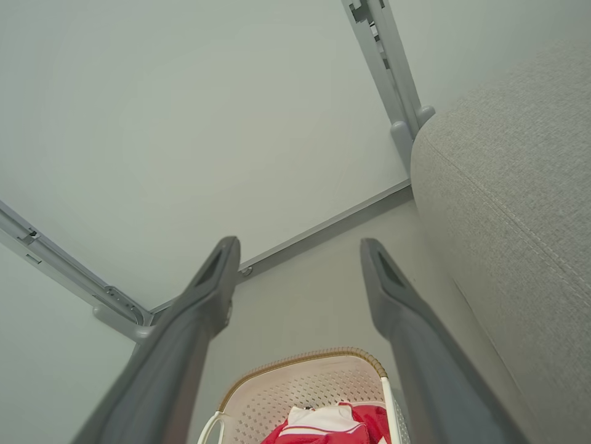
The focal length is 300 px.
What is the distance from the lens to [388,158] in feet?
2.493

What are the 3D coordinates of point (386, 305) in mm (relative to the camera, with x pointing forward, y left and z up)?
(85, -26, -23)

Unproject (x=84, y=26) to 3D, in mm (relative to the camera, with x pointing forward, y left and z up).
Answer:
(561, 413, 382)

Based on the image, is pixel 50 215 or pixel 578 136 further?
pixel 50 215

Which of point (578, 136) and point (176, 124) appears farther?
point (176, 124)

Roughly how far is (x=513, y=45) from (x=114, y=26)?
81.9cm

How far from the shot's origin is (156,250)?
86.9cm

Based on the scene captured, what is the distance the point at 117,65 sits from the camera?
604 mm

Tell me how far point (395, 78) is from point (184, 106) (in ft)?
1.536

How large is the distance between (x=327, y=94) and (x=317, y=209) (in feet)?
0.972

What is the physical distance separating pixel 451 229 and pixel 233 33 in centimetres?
54.4

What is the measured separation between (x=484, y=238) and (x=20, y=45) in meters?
0.868

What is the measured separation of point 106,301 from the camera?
88.5cm

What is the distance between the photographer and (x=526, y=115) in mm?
308

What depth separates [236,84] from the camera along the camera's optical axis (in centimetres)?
64.2

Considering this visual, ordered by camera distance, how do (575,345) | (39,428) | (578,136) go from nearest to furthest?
(575,345), (578,136), (39,428)

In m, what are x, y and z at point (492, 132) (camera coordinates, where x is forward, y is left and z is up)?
(0.329, -0.215, 0.098)

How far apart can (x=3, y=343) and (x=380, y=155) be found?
0.942 m

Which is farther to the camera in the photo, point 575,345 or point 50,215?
point 50,215

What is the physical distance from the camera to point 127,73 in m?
0.615

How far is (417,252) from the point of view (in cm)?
70.3

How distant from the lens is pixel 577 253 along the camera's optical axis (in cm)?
20.8

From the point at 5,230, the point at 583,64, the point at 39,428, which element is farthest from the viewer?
the point at 5,230
